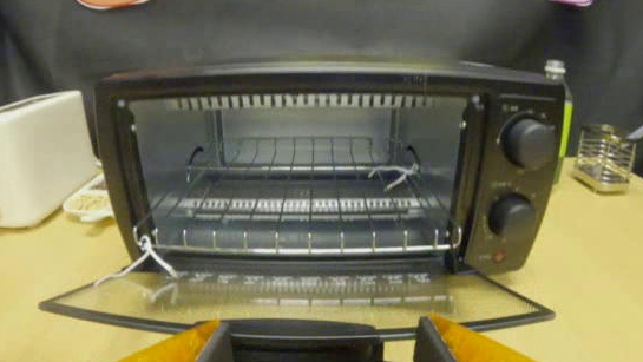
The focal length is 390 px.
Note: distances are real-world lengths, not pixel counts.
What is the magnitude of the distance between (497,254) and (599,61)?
0.742m

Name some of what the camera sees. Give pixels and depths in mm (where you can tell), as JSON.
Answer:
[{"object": "wire holder", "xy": [607, 156]}, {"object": "black toaster oven", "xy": [506, 147], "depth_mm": 235}, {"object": "wire rack", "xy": [299, 201]}, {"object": "white pop-up toaster", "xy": [21, 156], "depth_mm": 352}, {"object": "small dish", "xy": [90, 201], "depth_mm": 421}]

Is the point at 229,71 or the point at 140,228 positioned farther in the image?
the point at 140,228

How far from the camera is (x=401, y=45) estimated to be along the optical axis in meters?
0.648

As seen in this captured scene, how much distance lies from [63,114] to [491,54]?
732 millimetres

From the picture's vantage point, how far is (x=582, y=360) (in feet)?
0.614

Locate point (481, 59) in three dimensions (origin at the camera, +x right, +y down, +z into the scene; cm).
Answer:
(30.4, -26.7, 65.9)

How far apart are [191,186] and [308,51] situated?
396mm

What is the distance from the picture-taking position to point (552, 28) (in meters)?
0.644

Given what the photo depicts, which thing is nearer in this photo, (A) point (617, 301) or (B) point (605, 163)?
(A) point (617, 301)

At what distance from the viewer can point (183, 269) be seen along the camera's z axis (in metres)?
0.301

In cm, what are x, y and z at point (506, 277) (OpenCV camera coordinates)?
(16.2, 9.7, 30.2)

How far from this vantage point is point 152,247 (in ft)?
0.935

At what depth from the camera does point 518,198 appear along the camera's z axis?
0.249 m

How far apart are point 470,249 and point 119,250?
335mm

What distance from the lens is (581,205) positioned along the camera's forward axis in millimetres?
438

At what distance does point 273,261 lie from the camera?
1.030 ft

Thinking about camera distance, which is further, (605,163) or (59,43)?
(59,43)
